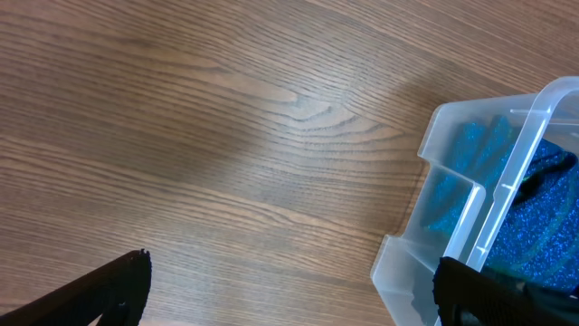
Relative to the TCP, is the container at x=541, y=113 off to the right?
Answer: yep
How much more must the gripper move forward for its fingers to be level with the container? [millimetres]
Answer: 127 millimeters
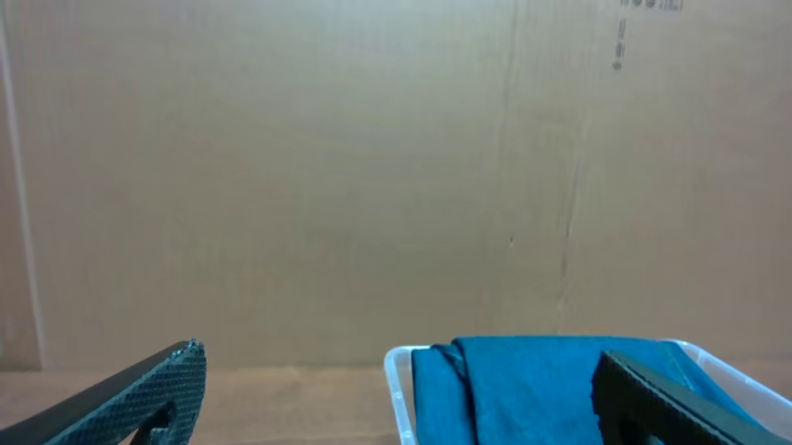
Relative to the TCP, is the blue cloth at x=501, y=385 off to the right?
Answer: yep
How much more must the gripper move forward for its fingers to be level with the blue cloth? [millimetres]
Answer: 192 millimeters
